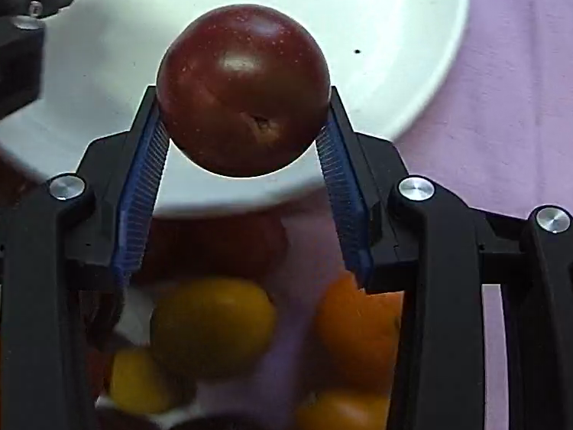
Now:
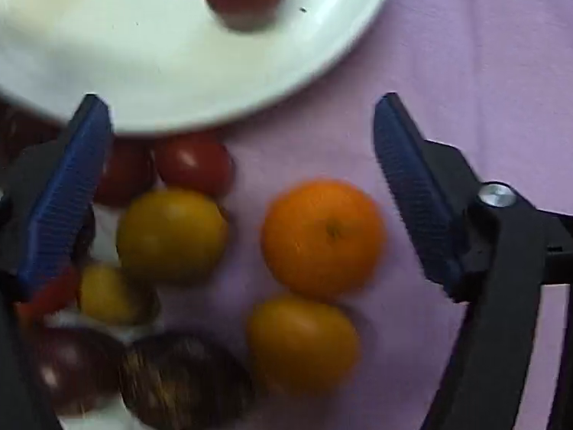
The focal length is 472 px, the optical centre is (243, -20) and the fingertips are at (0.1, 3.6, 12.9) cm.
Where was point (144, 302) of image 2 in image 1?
[180, 391]
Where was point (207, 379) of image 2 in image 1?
out of view
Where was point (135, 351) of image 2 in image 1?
out of view
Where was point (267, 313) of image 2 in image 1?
[316, 403]
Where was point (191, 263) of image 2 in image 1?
[233, 353]
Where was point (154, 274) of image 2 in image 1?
[192, 365]
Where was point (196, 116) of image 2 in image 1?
[243, 196]
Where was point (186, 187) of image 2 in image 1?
[231, 274]
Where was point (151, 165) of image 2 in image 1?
[189, 243]
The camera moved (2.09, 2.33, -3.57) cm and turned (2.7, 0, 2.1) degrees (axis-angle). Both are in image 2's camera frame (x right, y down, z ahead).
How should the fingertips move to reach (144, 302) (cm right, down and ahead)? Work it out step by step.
Match in image 1: (180, 391)
Lens distortion: too large to triangulate
Estimated depth ≈ 14.1 cm
Right of the camera ≈ -3.7 cm
Down from the camera ≈ 11.8 cm
From the fingertips = (right, down, depth) - fingertips = (-3.7, 11.8, 14.1) - (0.1, 3.6, 12.9) = (-3.8, 8.2, 1.2) cm
Between the fingers? no
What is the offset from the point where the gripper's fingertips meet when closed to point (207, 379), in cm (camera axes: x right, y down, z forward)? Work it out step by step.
Match in image 1: out of view, so can't triangulate
Estimated depth ≈ 11.3 cm
Right of the camera ≈ -1.2 cm
Down from the camera ≈ 13.1 cm
From the fingertips = (right, down, depth) - fingertips = (-1.2, 13.1, 11.3) - (0.1, 3.6, 12.9) = (-1.3, 9.5, -1.6) cm
Between the fingers? no
